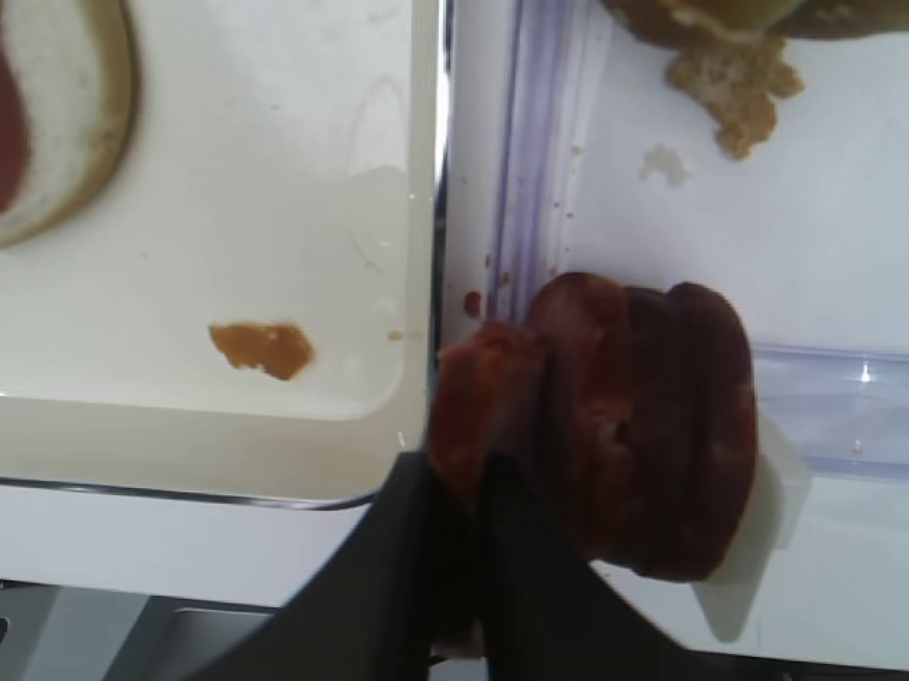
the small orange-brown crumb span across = 0.5 in
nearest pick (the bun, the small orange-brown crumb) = the bun
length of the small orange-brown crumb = 1.0 in
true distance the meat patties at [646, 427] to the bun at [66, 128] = 5.2 in
